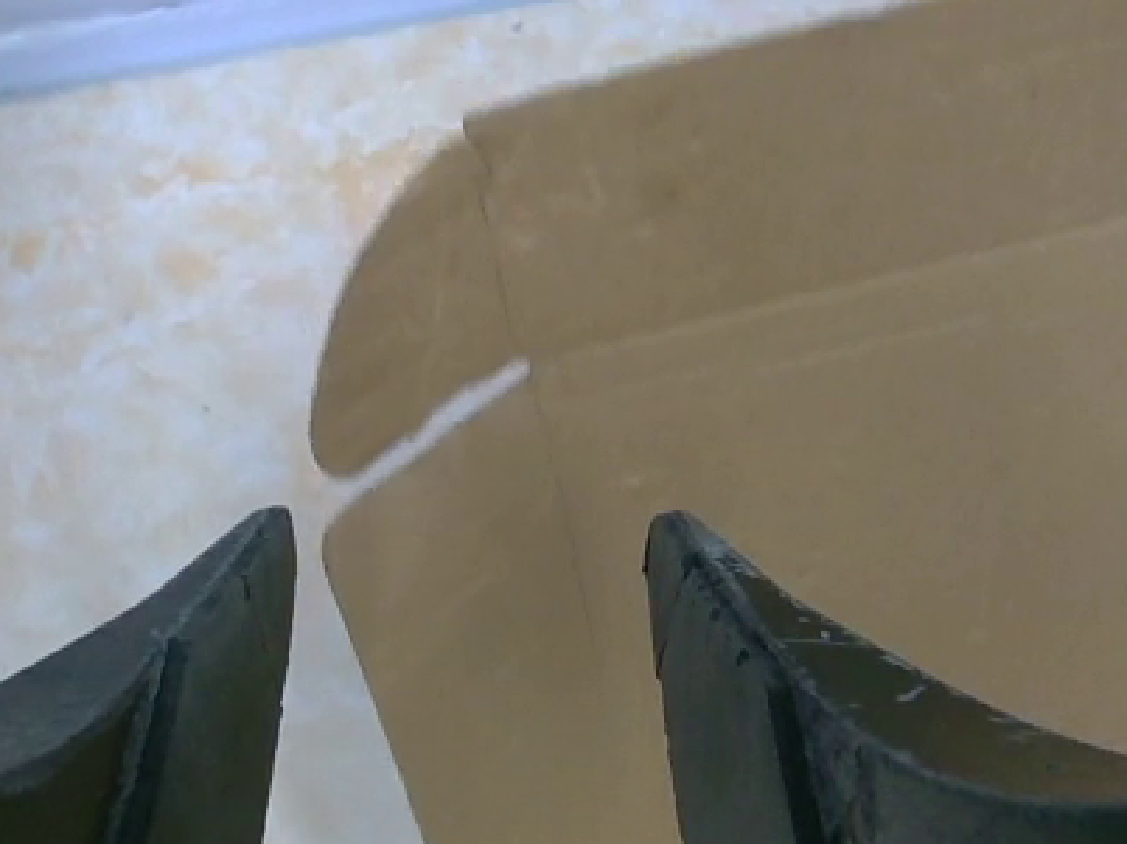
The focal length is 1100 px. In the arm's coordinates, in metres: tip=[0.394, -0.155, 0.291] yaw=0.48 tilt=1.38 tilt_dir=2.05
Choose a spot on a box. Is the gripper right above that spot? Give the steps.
Box: at (957, 298)
Going straight down, the gripper lands at: (496, 830)
Error right in the picture ≈ 0.107 m
Error up in the picture ≈ 0.085 m
Picture right, in the arm's axes = (cos(yaw), sin(yaw)) = (cos(0.48), sin(0.48)) = (0.887, 0.462)
Picture up, in the arm's axes = (-sin(yaw), cos(yaw)) = (-0.462, 0.887)
Move = error right × picture right + error up × picture up = 0.107 × (0.887, 0.462) + 0.085 × (-0.462, 0.887) = (0.056, 0.125) m
New position = tip + move = (0.394, -0.155) + (0.056, 0.125) = (0.450, -0.030) m
Distance to move = √(0.056² + 0.125²) = 0.137 m
Lined up (within 0.02 m)? 0.137 ≥ 0.02, so no
